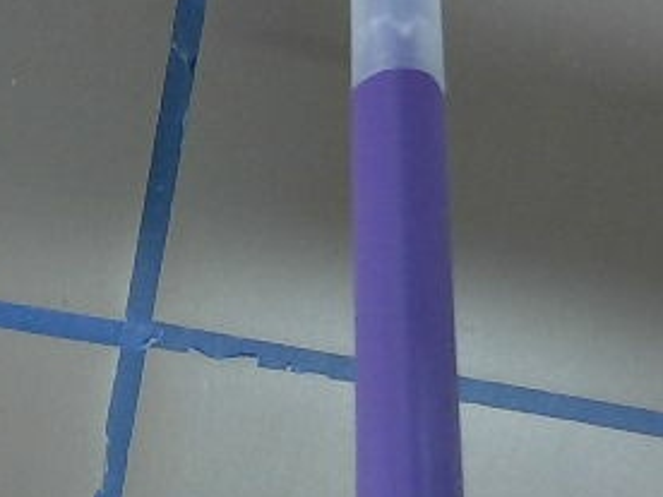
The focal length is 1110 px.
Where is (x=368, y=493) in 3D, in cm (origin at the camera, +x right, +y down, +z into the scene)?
(0.5, 3.5, 16.2)

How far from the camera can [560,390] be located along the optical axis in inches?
16.94

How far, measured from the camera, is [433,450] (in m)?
0.162

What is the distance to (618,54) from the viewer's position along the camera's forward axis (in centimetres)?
40.4

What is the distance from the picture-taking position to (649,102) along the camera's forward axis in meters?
0.408

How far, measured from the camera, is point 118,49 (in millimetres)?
394

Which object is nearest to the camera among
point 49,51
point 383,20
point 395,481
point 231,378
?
point 395,481

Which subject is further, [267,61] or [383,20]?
[267,61]

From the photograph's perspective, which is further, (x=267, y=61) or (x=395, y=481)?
(x=267, y=61)

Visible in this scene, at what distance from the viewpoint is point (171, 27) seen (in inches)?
15.47

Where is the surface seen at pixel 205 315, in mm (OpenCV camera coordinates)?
(-47, 25, 416)

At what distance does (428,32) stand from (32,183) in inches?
9.45

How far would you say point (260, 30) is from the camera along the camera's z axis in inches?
15.55

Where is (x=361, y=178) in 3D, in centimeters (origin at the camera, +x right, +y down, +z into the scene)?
(0.5, -1.2, 18.7)

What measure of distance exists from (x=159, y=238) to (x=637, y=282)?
0.180 m

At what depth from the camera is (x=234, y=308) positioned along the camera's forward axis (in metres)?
0.416

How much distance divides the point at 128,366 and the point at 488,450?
142 mm

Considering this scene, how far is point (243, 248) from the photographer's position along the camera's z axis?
41.2 centimetres

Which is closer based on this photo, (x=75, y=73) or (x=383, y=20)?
(x=383, y=20)

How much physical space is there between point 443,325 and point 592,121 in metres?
0.254

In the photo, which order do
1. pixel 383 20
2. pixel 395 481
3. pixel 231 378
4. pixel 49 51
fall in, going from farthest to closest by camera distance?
pixel 231 378, pixel 49 51, pixel 383 20, pixel 395 481

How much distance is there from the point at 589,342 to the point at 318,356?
104mm

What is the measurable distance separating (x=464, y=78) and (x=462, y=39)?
14 millimetres
